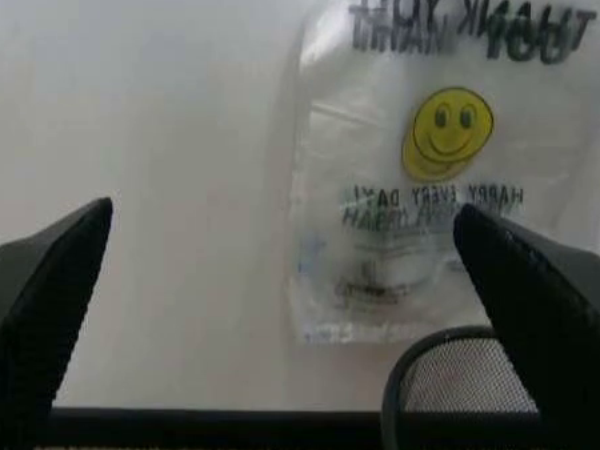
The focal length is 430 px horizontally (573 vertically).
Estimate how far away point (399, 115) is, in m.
0.44
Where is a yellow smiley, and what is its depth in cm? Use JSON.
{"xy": [452, 124], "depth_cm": 45.0}
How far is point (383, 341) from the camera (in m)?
0.51
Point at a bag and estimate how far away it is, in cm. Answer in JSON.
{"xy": [464, 71], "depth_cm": 43.6}
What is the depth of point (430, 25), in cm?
41.4
